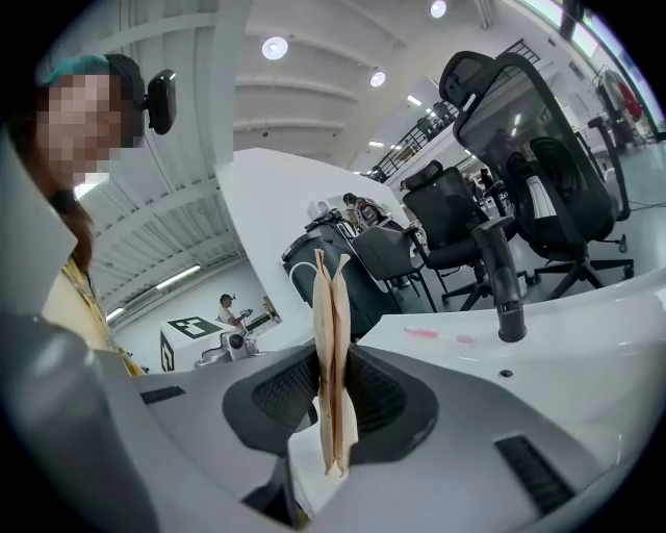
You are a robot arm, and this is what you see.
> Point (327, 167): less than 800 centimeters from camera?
yes
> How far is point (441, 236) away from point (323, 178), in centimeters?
Just about 272.1 centimeters.
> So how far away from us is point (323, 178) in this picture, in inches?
The depth is 117.6 inches.
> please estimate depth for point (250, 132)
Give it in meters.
About 3.549 meters from the camera.
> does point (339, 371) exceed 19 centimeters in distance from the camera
no
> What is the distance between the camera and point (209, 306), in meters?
About 3.383 meters from the camera.
